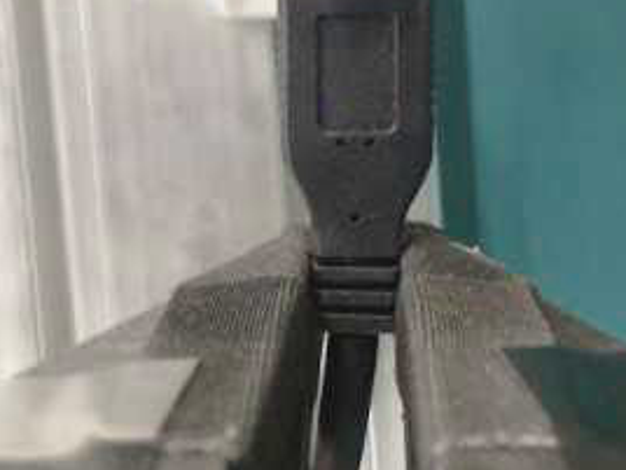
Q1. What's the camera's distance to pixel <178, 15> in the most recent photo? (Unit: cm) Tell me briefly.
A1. 19.8 cm or so.

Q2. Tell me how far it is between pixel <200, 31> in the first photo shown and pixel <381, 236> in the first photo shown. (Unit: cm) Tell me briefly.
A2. About 6.0 cm, straight-line.

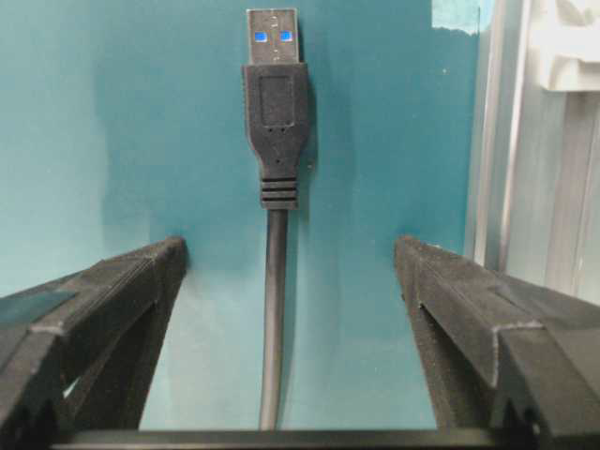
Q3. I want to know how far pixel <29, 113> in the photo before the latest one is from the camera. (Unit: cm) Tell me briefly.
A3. Roughly 19.7 cm.

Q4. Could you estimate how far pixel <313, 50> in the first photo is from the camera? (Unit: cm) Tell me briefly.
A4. Pixel <313, 50> in the first photo sits about 14.7 cm away.

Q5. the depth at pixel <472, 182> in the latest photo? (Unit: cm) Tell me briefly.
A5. 15.7 cm.

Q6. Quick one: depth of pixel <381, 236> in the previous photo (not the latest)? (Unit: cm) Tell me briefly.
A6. Close to 15.0 cm.

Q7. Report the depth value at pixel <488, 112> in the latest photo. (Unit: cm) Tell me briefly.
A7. 14.4 cm.

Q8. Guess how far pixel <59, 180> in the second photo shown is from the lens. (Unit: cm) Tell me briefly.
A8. It's about 15.8 cm away.

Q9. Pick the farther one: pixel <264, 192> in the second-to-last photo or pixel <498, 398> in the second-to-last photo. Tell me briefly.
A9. Pixel <264, 192> in the second-to-last photo is deeper.

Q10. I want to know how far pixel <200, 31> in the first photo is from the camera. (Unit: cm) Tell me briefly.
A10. Around 19.9 cm.

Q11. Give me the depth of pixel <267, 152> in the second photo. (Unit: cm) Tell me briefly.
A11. Estimated at 14.6 cm.

